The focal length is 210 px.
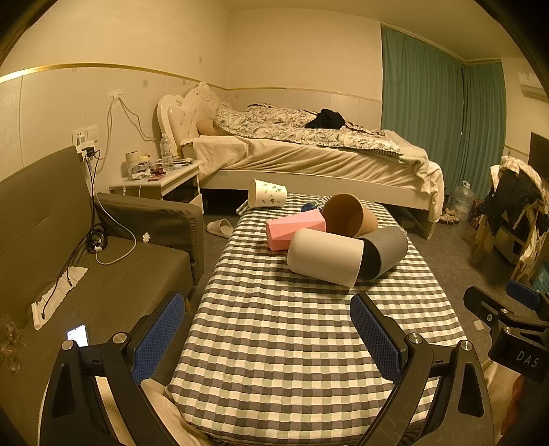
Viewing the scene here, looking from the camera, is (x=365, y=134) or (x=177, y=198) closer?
(x=177, y=198)

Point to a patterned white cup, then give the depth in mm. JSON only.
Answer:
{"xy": [266, 194], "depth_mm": 482}

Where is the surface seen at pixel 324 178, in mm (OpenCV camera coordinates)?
(365, -361, 1278)

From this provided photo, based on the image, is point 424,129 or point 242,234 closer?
point 242,234

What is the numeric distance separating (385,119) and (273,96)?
5.122ft

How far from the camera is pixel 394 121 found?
2235 millimetres

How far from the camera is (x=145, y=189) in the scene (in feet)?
2.89

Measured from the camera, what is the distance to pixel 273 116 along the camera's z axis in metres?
1.71

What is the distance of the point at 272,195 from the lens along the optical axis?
1.602 ft

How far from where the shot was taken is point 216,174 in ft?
4.50

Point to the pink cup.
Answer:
(294,228)

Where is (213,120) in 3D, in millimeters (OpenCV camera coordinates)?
(-454, -971, 1567)

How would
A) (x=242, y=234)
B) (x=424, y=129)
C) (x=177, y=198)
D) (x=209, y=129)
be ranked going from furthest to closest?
(x=424, y=129) > (x=209, y=129) > (x=177, y=198) > (x=242, y=234)

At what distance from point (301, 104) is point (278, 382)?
2.88 meters

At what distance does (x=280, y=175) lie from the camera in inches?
51.71

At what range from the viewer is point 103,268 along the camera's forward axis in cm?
58.1

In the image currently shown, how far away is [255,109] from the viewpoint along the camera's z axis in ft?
5.97

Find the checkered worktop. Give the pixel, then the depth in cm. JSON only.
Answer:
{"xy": [309, 329], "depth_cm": 23.4}

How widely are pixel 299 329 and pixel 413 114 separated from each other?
333.7 centimetres

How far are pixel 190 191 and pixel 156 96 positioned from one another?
787 millimetres

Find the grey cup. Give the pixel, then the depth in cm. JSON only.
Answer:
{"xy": [385, 251], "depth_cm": 27.4}
